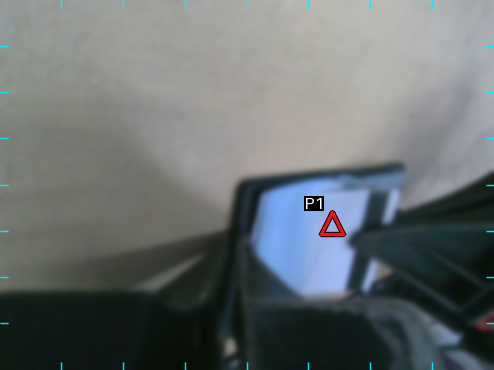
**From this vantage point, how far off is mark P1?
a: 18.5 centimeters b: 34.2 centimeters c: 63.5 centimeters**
a: 18.5 centimeters

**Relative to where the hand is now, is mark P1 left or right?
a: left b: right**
b: right

